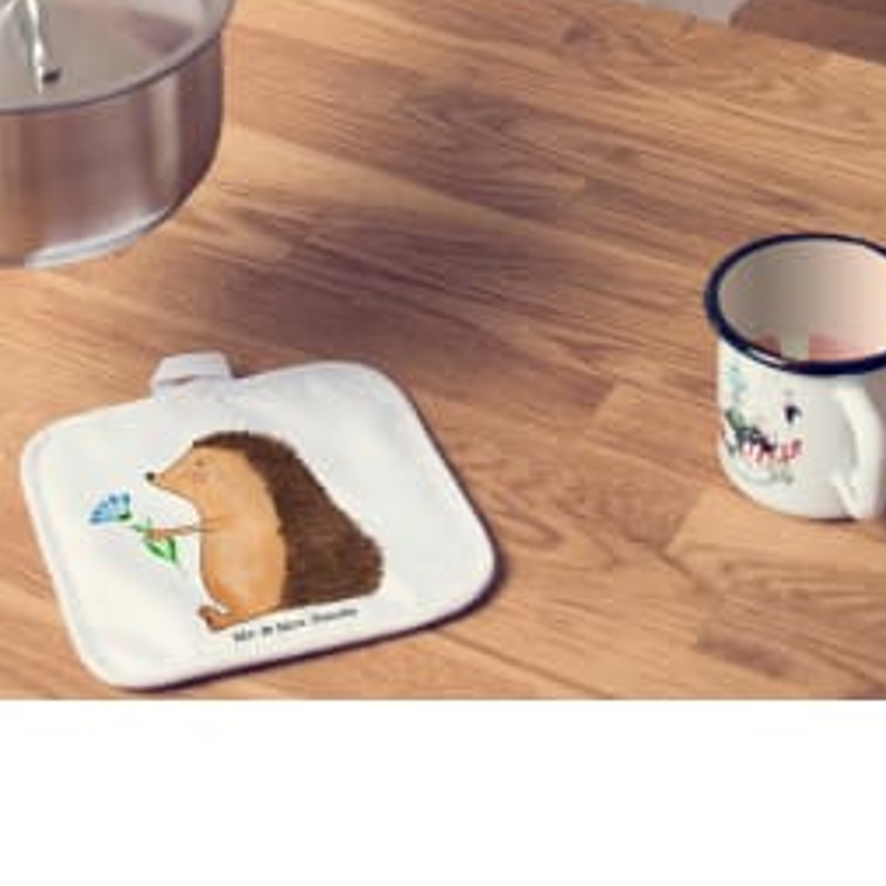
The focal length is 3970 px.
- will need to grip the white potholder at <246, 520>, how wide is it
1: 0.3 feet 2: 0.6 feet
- 2
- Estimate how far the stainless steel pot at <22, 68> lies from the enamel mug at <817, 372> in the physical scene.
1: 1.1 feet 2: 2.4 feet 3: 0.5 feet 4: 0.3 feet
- 1
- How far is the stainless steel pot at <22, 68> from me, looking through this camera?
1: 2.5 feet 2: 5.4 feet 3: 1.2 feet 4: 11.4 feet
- 2
